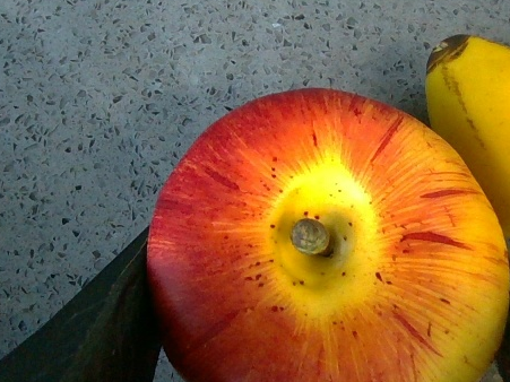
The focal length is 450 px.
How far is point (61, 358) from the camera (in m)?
0.07
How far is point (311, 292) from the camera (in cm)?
7.4
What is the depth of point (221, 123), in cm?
8.8
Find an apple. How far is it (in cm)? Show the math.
Position in the image: (328, 257)
Endpoints: (147, 245), (504, 245)
Size in the image = 504 - 147 = 357 px
True size: about 6.2 cm
Depth = focal length * true size / size in the image = 450 * 6.2 / 357 = 7.8 cm
